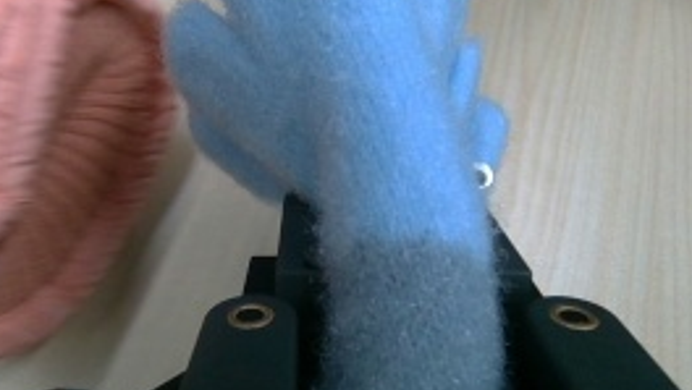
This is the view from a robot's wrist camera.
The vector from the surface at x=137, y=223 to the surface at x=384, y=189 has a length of 106 mm.
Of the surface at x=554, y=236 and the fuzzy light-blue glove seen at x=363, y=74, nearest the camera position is the fuzzy light-blue glove seen at x=363, y=74.
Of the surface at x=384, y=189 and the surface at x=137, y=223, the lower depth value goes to the surface at x=384, y=189.
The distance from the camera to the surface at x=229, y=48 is 95 mm.
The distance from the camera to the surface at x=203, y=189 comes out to 171 mm.
